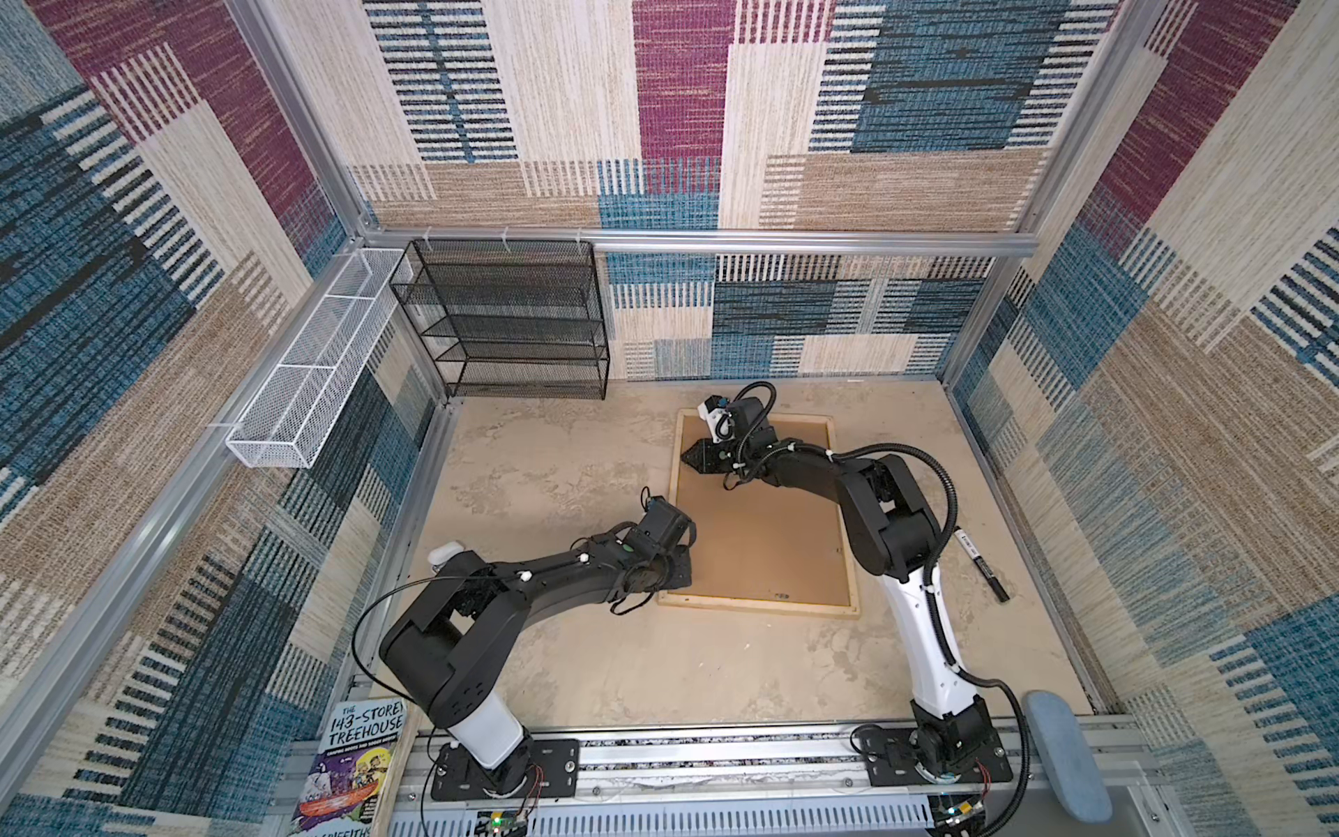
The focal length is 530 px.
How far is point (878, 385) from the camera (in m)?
1.259
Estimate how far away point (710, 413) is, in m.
1.008
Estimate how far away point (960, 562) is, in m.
0.951
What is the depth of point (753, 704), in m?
0.805
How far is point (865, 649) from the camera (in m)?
0.857
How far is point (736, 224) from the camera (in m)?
0.979
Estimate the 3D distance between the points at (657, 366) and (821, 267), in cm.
42.1
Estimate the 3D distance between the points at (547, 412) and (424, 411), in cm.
28.5
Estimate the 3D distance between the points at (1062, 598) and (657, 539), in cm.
74.7
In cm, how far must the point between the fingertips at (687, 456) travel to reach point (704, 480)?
9.5
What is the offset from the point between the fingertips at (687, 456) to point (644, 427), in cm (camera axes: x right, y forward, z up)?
-9.1, 8.1, 6.1
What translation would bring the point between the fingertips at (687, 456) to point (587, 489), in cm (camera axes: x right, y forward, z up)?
-19.9, -1.7, -6.5
